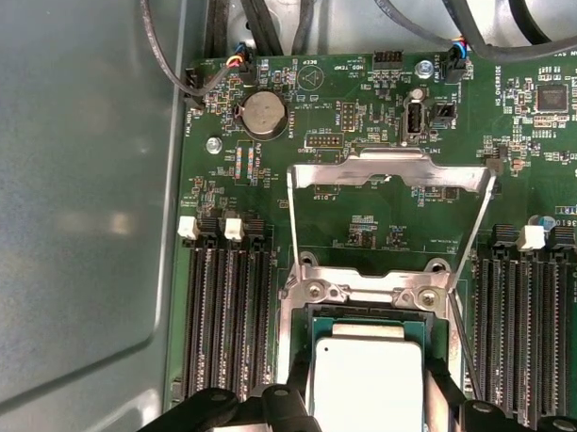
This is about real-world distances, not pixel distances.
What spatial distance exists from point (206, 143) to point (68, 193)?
0.253 ft

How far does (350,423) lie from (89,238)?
0.379 feet

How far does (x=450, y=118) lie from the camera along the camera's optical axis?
152 millimetres

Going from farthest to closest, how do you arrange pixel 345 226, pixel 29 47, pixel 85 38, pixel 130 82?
1. pixel 345 226
2. pixel 130 82
3. pixel 85 38
4. pixel 29 47

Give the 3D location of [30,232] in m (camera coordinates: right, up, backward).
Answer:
(-0.068, -0.004, -0.096)

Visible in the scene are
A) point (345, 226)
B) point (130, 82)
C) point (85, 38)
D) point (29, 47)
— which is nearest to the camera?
point (29, 47)

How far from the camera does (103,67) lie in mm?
124

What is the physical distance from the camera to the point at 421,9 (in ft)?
0.597

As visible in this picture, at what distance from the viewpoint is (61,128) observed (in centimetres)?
10.6

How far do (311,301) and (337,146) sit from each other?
0.225 ft

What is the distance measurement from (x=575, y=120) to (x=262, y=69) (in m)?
0.134

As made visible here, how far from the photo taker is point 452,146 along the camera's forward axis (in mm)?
160

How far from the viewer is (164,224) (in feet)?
0.552

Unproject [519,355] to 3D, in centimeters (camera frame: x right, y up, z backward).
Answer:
(9.0, -5.4, -14.4)

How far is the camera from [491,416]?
9.8 centimetres

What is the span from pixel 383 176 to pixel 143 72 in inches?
4.24

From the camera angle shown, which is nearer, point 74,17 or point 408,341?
point 74,17

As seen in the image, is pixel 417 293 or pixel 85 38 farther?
pixel 417 293

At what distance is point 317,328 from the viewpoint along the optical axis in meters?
0.152

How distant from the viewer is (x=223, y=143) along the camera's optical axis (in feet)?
0.574

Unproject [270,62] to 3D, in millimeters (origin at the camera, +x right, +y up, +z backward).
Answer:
(-9, 72, -176)

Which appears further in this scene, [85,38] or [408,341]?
[408,341]

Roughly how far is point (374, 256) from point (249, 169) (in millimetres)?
68
